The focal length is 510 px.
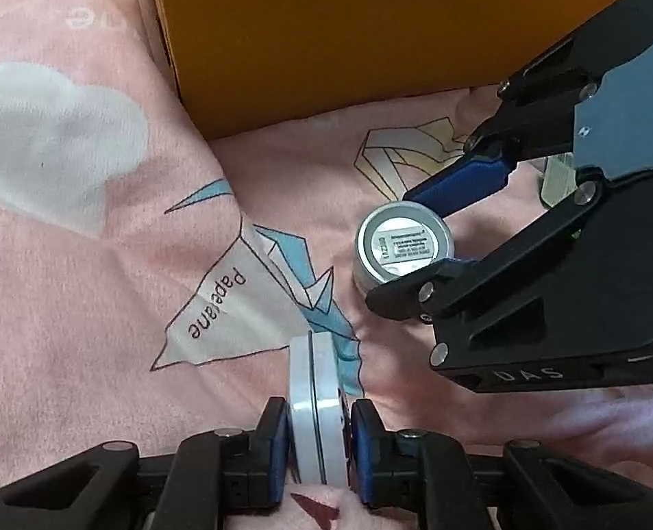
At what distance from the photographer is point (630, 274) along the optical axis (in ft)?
0.31

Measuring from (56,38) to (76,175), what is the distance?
7.5 cm

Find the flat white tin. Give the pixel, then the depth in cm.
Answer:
[316,415], 12.9 cm

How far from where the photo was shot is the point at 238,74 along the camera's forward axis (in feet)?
0.69

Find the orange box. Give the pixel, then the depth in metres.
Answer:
(392, 18), 0.207 metres

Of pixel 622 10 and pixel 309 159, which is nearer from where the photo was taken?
pixel 622 10

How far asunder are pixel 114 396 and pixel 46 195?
85 mm

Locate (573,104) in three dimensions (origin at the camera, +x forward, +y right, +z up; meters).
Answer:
(0.138, 0.075, 0.050)

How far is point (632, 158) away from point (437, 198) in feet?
0.35

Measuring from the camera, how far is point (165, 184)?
0.18 m

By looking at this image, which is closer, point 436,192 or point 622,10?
point 622,10

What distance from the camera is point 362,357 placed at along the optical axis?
0.21 meters

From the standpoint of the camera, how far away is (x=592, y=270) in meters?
0.10

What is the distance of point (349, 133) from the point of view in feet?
0.83

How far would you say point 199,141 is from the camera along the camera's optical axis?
0.666ft

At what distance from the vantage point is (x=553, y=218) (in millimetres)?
122

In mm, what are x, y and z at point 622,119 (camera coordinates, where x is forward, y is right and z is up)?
(113, 76, 39)

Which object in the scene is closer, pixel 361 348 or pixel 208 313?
pixel 208 313
